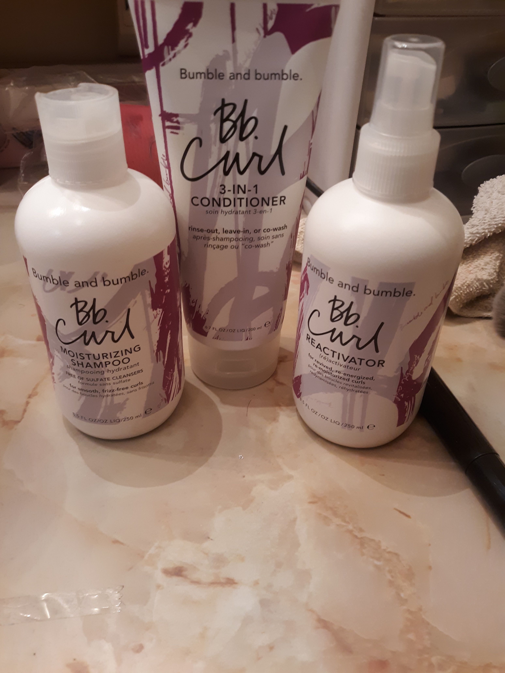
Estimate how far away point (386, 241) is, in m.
0.195
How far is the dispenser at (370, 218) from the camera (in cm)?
22.6
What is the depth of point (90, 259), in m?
0.202
